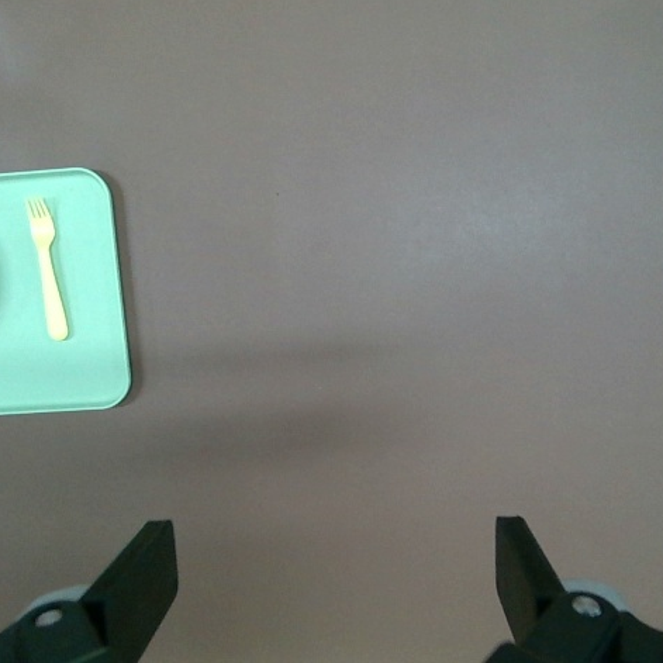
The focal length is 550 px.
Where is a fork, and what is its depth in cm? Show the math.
Pixel: (38, 213)
Edges: (37, 197), (61, 340)
Apparent span = sqrt((61 - 37)^2 + (340 - 197)^2) = 145 px
Actual span ≈ 15.8 cm
Depth = focal length * actual span / apparent span = 550 * 15.8 / 145 = 59.9 cm
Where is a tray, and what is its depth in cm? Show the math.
Pixel: (0, 366)
Edges: (11, 173), (25, 412)
Apparent span = sqrt((25 - 11)^2 + (412 - 173)^2) = 239 px
Actual span ≈ 26.6 cm
Depth = focal length * actual span / apparent span = 550 * 26.6 / 239 = 61.2 cm
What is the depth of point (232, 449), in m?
0.614
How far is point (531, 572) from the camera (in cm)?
11.7
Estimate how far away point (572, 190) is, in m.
0.570
